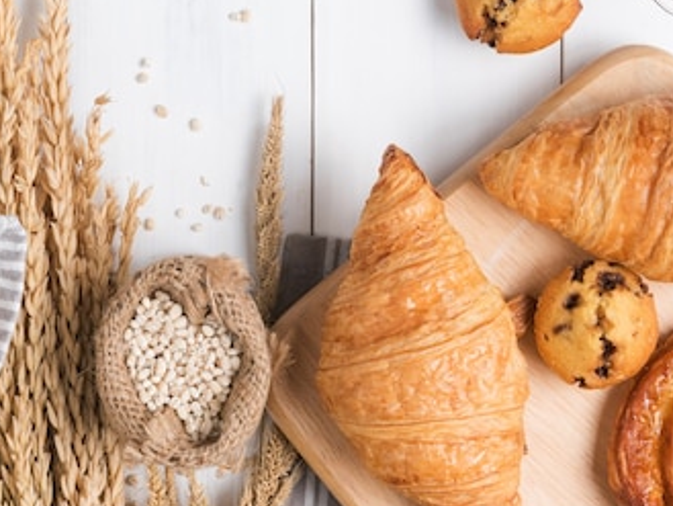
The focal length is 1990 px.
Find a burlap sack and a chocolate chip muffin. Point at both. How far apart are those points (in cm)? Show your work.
Burlap sack: pixel (197, 304), depth: about 77.0 cm
Chocolate chip muffin: pixel (596, 324), depth: about 77.0 cm
Gap across the image: about 15.4 cm
Depth gap = 77.0 - 77.0 = 0.0 cm
Total distance = sqrt(gap across the image^2 + depth gap^2) = sqrt(15.4^2 + 0.0^2) = 15.4 cm
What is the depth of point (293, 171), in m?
0.834
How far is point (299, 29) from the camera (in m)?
0.833
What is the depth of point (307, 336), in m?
0.808
